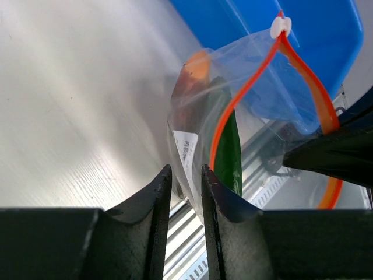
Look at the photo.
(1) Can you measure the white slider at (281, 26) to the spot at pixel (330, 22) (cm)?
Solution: 44.1
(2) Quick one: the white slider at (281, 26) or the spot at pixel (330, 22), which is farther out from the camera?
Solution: spot at pixel (330, 22)
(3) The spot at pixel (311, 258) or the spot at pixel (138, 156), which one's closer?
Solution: spot at pixel (311, 258)
